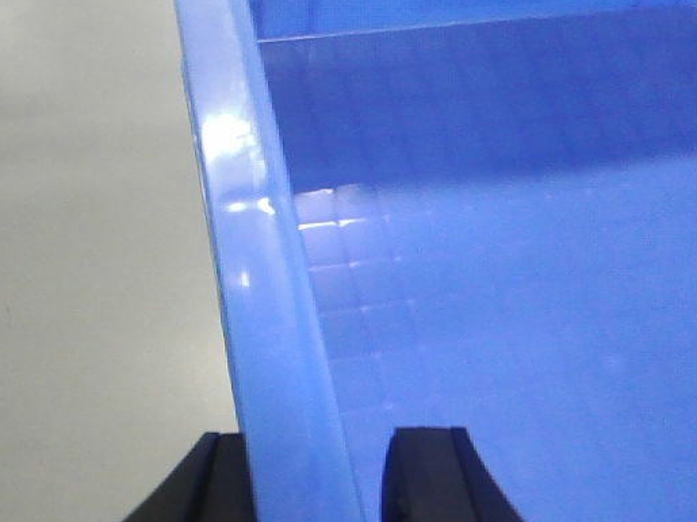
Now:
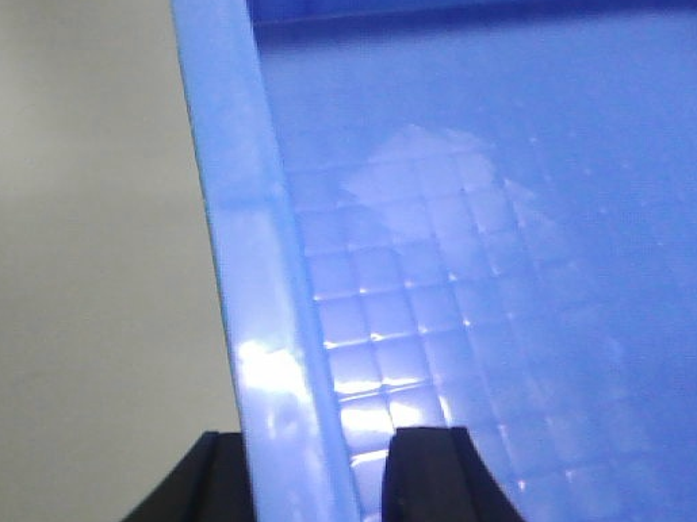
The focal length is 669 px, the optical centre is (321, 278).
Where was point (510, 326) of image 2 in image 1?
[509, 327]
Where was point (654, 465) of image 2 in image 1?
[652, 466]
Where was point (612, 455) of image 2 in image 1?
[610, 455]
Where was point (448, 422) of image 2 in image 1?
[446, 424]
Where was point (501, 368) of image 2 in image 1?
[500, 369]
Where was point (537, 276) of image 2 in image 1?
[536, 277]
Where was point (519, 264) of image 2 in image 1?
[517, 265]
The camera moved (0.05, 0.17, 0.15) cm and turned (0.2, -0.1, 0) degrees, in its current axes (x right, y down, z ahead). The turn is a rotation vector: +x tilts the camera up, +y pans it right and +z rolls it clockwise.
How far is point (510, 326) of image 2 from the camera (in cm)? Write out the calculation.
Same point in image 1: (509, 327)
Lens distortion: small
Corrected for the turn = (509, 327) rotated by (-0.2, 0.1, 0) degrees = (510, 329)
Parallax in y = 329 - 326 = 3 px, too small to triangulate
Depth ≈ 27.9 cm
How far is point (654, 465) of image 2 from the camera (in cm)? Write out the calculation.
Same point in image 1: (652, 466)
Lens distortion: small
Corrected for the turn = (652, 466) rotated by (-0.2, 0.1, 0) degrees = (654, 469)
Parallax in y = 469 - 465 = 4 px, too small to triangulate
Depth ≈ 25.6 cm
